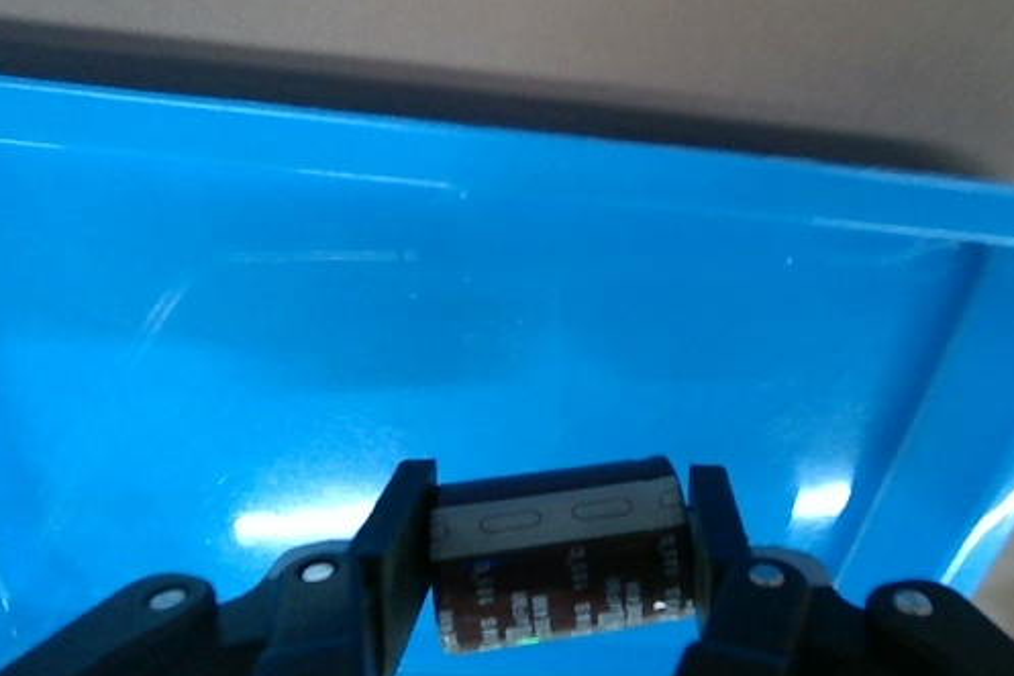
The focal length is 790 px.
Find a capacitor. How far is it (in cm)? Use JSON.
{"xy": [551, 554], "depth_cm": 14.0}
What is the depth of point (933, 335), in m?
0.220
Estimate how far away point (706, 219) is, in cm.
19.8
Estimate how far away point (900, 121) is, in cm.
18.9
